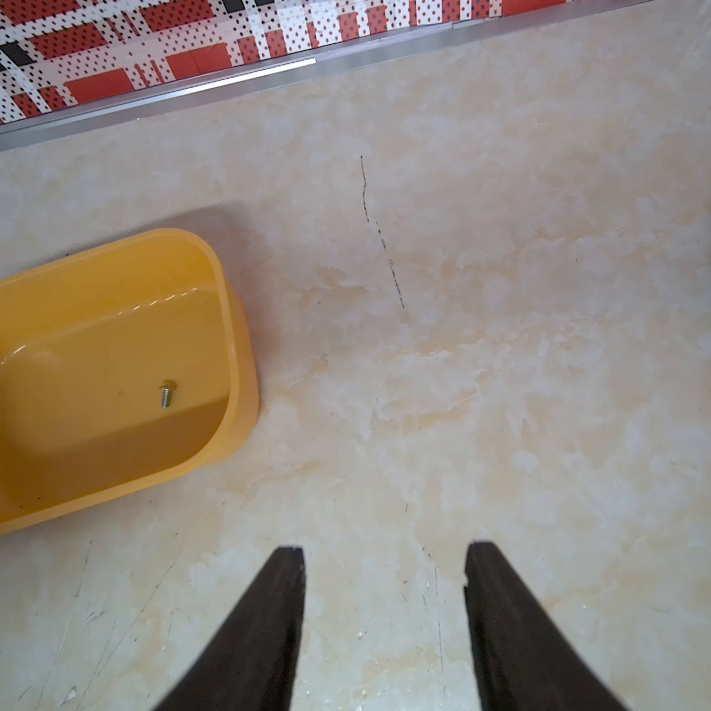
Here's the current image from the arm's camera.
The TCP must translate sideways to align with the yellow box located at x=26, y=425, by 28.8cm left.
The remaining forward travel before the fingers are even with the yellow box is 19.9cm.
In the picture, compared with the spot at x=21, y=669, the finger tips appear higher.
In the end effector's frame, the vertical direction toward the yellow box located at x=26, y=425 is down.
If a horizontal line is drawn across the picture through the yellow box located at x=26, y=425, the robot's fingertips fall below it.
